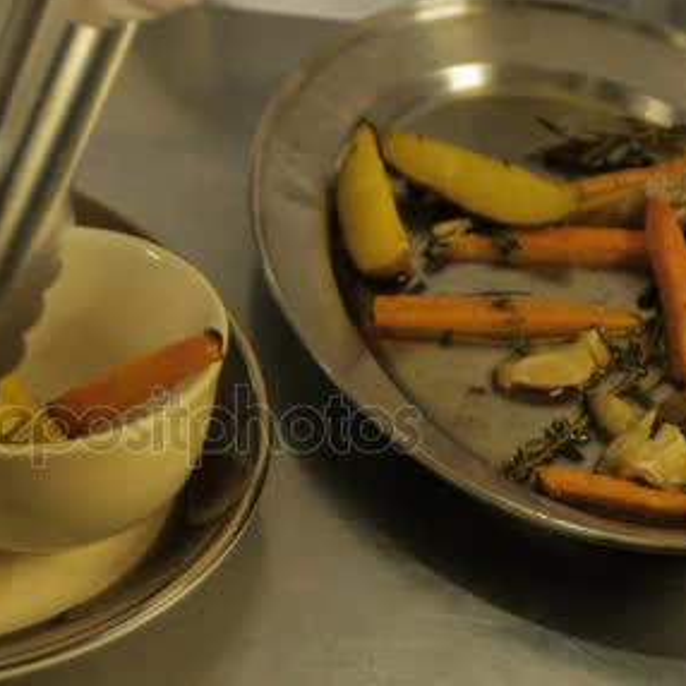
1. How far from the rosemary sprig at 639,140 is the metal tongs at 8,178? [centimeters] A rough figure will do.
~35 cm
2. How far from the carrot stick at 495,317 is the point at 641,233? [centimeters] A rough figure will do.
~9 cm
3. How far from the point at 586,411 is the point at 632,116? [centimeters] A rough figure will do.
~19 cm
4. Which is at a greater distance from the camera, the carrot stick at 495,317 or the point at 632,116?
Probably the point at 632,116.
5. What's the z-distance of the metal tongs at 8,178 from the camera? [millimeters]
Close to 578 mm.
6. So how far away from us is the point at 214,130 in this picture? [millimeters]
Approximately 889 mm.
